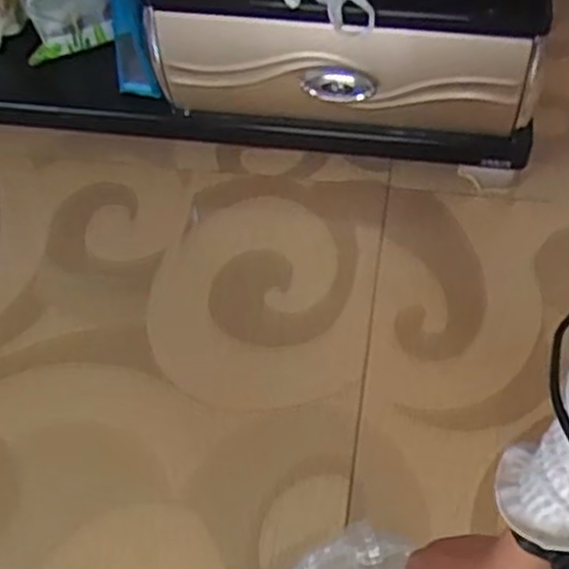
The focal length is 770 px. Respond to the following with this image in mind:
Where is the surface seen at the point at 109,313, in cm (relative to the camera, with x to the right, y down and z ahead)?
(-26.6, 4.6, 119.9)

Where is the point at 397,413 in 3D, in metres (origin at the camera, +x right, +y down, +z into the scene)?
(0.158, 0.181, 1.062)

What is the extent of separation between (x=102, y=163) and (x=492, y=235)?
653 millimetres

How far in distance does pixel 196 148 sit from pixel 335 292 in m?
0.338

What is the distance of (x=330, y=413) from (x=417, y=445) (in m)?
0.129

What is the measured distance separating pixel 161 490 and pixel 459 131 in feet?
2.313

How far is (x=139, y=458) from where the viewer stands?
102.8 centimetres

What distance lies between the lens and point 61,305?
46.35 inches

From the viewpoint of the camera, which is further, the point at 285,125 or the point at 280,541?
the point at 285,125

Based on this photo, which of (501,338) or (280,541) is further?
(501,338)

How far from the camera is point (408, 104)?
118.0 cm

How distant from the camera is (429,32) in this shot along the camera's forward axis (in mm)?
1102

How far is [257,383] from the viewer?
3.610ft

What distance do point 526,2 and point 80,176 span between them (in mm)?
774

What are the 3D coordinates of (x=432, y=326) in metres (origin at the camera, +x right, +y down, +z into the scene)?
(0.223, 0.063, 1.149)

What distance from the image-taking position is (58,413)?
107.4 cm

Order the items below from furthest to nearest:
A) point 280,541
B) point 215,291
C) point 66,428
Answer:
1. point 215,291
2. point 66,428
3. point 280,541

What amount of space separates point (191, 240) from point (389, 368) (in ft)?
1.199

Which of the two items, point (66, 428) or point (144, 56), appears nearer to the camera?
point (66, 428)

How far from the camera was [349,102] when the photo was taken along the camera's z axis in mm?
1187

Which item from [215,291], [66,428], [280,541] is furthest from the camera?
[215,291]

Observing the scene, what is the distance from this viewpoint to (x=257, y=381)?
3.611 feet

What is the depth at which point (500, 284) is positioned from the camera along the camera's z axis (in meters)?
1.196
